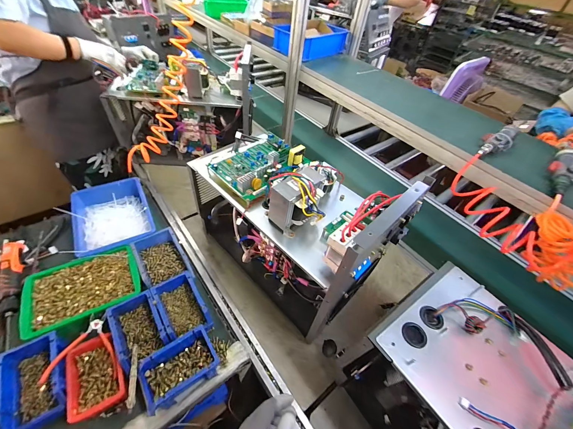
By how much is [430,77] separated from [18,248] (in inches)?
104.31

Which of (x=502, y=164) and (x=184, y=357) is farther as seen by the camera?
(x=502, y=164)

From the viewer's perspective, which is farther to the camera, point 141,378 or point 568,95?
point 568,95

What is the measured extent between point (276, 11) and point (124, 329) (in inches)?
50.56

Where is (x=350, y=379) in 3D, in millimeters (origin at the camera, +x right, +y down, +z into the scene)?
(151, 394, 603)

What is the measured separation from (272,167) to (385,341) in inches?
17.56

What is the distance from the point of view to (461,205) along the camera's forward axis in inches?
47.77

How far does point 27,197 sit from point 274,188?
1.652 meters

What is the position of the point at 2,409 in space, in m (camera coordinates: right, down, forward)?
(-0.538, 0.369, 0.469)

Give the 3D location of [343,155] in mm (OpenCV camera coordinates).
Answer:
(315, -329, 1402)

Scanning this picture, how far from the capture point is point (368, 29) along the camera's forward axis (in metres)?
1.378

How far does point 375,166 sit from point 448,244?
63.7cm

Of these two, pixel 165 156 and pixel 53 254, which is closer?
pixel 53 254

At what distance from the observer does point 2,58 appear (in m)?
0.817

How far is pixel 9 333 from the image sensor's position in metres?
0.588

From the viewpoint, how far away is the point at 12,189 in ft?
4.349

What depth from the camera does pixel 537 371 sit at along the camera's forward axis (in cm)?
40.6

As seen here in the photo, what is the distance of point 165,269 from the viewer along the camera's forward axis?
28.71 inches

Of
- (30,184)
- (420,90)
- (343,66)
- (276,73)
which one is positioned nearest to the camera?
(420,90)

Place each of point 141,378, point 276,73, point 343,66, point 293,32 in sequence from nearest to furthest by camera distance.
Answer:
1. point 141,378
2. point 293,32
3. point 343,66
4. point 276,73

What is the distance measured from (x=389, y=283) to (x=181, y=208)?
2.828 ft

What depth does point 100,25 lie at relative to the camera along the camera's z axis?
1.310 m

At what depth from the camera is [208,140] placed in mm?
1108
